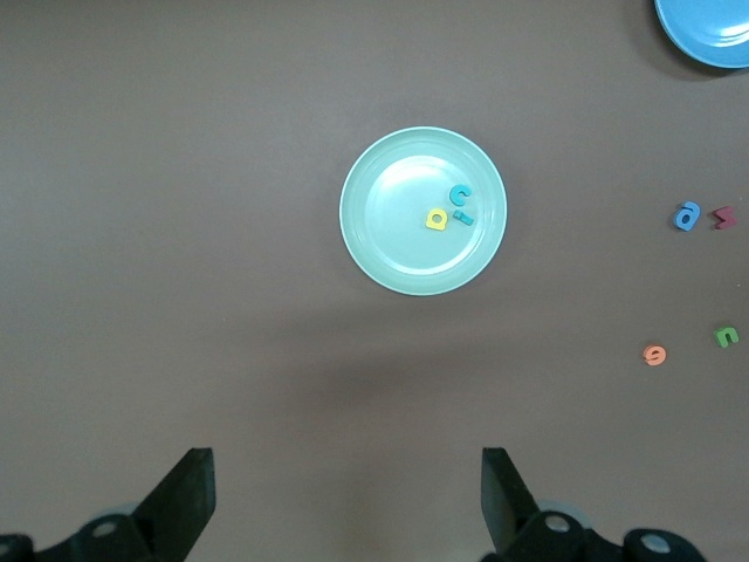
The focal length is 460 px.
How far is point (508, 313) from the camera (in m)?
0.581
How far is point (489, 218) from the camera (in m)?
0.546
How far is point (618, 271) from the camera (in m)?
0.572
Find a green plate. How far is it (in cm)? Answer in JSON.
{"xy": [419, 170], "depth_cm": 54.4}
